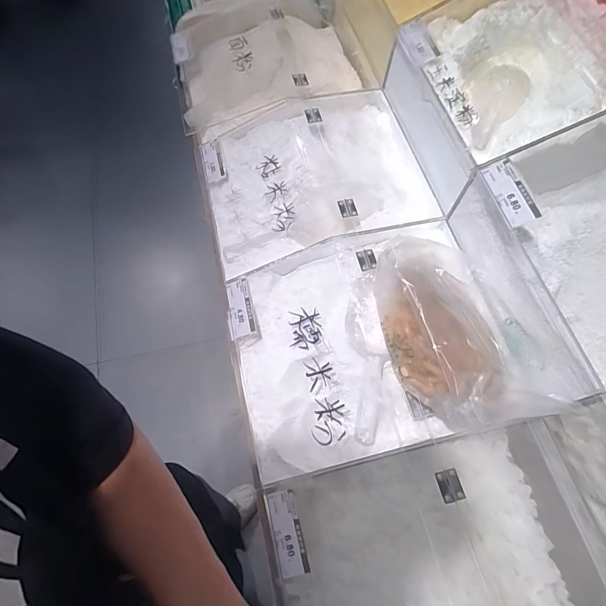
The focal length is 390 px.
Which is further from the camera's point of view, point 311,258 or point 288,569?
point 311,258

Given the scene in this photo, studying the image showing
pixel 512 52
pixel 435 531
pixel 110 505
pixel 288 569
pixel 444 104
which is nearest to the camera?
pixel 110 505

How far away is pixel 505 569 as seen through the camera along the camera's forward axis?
1.827 feet

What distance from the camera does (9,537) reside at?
223mm

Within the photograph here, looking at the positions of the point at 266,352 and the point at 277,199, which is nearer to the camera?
the point at 266,352

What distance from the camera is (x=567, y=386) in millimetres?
485

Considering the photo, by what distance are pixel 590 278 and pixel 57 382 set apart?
2.329ft

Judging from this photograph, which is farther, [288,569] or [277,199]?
[277,199]

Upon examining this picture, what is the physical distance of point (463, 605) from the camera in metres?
0.546

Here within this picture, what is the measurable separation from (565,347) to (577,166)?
1.401 feet

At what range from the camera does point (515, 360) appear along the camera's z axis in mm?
488

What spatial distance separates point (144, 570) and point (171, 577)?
0.073 feet

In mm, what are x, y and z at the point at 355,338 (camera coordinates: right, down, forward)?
(77, 54, 589)

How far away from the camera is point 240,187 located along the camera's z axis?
2.485 ft

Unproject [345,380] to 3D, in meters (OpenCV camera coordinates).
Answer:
(0.065, 0.122, 0.619)

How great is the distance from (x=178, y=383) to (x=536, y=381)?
1199 mm

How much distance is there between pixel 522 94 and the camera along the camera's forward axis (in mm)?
667

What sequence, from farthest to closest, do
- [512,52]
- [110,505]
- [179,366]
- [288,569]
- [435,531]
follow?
1. [179,366]
2. [512,52]
3. [435,531]
4. [288,569]
5. [110,505]

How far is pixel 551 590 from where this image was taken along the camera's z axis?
552 millimetres

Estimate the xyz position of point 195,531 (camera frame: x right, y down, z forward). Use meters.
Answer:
(-0.087, 0.185, 0.317)

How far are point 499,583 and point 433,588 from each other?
3.64 inches

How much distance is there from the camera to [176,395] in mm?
1391

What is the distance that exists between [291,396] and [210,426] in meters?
0.867
